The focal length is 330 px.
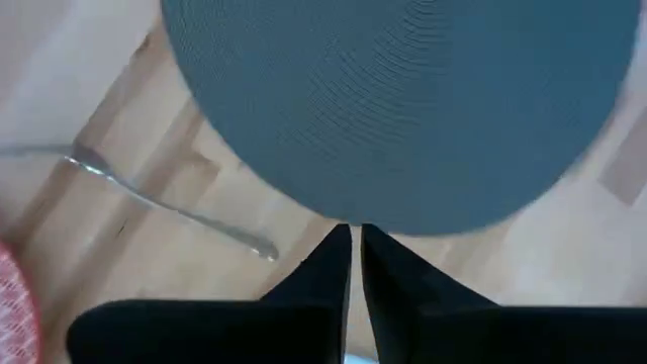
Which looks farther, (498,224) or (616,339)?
(498,224)

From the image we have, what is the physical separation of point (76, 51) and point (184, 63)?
0.238 ft

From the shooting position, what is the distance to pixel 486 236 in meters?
0.273

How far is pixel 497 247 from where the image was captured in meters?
0.275

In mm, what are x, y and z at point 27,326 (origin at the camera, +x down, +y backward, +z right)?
(98, -226, -208)

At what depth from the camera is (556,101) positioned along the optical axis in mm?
275

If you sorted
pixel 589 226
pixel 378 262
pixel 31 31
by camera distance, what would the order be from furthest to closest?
pixel 589 226
pixel 31 31
pixel 378 262

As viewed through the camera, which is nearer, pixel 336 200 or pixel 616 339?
pixel 616 339

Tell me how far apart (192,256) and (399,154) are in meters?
0.177

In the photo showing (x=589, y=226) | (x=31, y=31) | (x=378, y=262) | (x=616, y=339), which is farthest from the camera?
(x=589, y=226)

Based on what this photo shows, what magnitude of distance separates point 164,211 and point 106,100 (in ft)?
0.290

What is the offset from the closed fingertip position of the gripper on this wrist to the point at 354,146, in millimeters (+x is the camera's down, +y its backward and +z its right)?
(-50, -145, 12)

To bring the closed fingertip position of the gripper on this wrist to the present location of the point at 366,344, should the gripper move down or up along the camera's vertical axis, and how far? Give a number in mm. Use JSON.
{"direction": "down", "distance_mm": 111}

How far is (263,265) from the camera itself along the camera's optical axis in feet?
0.829

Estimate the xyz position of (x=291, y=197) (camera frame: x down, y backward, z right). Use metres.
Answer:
(0.009, -0.251, -0.027)

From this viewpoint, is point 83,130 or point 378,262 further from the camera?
point 83,130

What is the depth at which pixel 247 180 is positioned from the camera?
9.74 inches

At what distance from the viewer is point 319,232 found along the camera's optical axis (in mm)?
257

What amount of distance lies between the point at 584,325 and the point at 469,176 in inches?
9.83

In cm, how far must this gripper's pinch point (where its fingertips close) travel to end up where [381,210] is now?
15.4

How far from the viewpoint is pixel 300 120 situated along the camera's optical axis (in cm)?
24.8

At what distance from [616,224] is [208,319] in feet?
1.218

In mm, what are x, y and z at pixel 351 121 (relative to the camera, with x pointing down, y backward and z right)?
(-49, -253, 19)

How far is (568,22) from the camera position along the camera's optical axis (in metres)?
0.274

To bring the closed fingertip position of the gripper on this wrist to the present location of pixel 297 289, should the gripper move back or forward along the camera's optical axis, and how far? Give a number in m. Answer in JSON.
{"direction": "back", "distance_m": 0.045}

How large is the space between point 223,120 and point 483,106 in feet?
0.679

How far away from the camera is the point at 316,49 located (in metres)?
0.247
